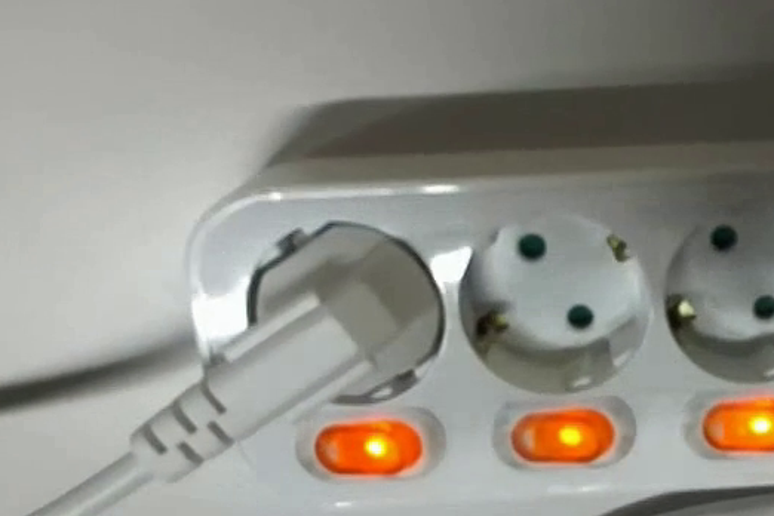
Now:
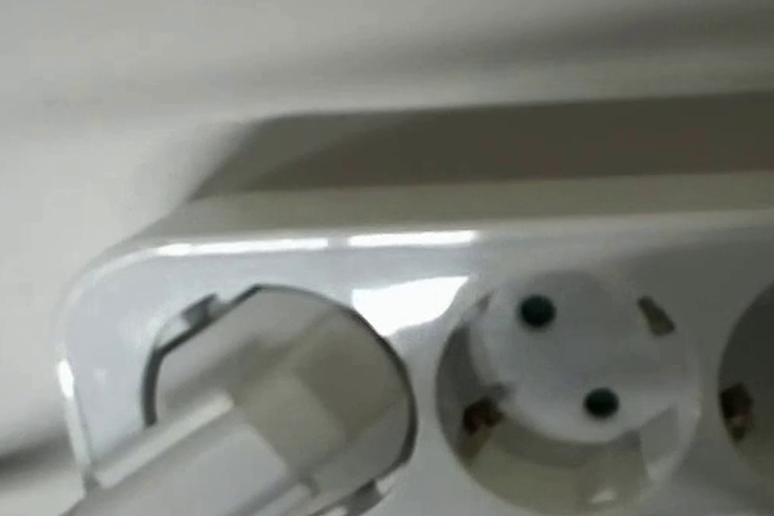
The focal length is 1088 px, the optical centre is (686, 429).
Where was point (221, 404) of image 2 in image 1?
[311, 301]
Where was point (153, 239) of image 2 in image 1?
[258, 188]
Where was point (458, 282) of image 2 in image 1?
[473, 224]
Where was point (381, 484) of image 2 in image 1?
[418, 370]
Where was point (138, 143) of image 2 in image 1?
[232, 118]
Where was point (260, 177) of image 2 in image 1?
[322, 147]
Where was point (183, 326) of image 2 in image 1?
[277, 252]
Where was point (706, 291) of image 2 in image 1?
[658, 231]
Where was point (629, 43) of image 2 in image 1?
[601, 45]
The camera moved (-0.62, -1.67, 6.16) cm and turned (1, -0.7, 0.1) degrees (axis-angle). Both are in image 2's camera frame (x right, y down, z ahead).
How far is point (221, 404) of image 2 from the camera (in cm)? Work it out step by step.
In image 1: (311, 301)
Lens distortion: small
With the camera's turn undone = (311, 301) rotated by (-1, 0.7, -0.1) degrees = (326, 321)
Disparity in x = 326 − 221 = 105 px
Pixels from centre = 326 − 686 = -360 px
Depth = (focal length × move right − pixels from centre × move ahead) ÷ disparity = (1088 × (-0.62) − (-360) × 6.16) ÷ 105 = (-674.56 − (-2217.6)) ÷ 105 = 1543.04 ÷ 105 = 14.7 cm
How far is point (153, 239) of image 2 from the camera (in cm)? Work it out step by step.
In image 1: (258, 188)
Lens distortion: small
With the camera's turn undone = (258, 188) rotated by (-1, 0.7, -0.1) degrees = (274, 210)
Disparity in x = 274 − 153 = 121 px
Pixels from centre = 274 − 686 = -412 px
Depth = (focal length × move right − pixels from centre × move ahead) ÷ disparity = (1088 × (-0.62) − (-412) × 6.16) ÷ 121 = (-674.56 − (-2537.92)) ÷ 121 = 1863.36 ÷ 121 = 15.4 cm
